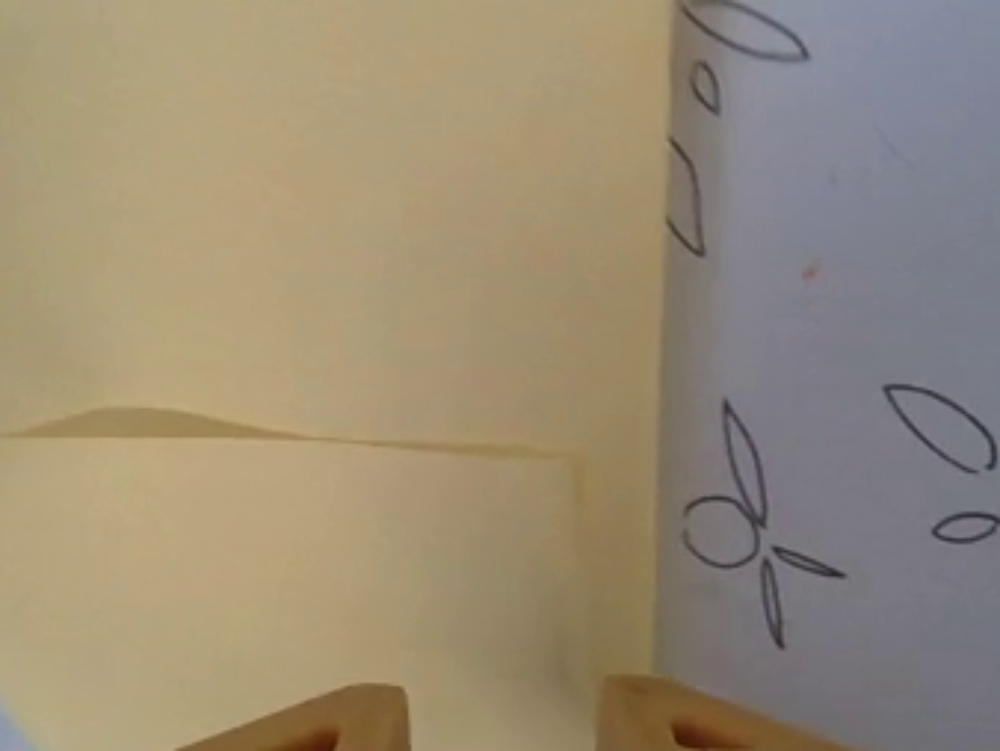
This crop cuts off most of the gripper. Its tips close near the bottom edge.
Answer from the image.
- sideways move to the creased yellow paper sheet near (235, 81): 2.7 centimetres to the left
- Up or down in image to aim the fingers at the creased yellow paper sheet near (235, 81): up
- the creased yellow paper sheet near (235, 81) depth estimate: 11.9 centimetres
